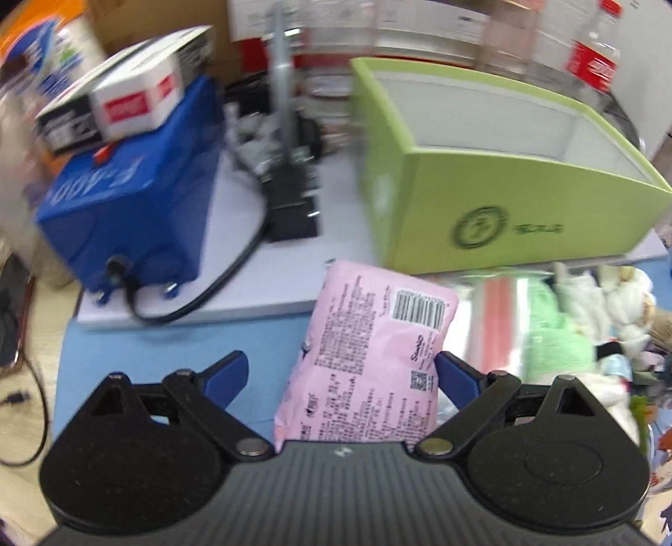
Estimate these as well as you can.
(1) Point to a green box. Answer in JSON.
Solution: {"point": [524, 210]}
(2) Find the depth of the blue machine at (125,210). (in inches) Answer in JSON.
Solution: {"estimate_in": 5.1}
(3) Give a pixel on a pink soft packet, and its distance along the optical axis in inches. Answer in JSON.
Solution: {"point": [370, 357], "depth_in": 5.5}
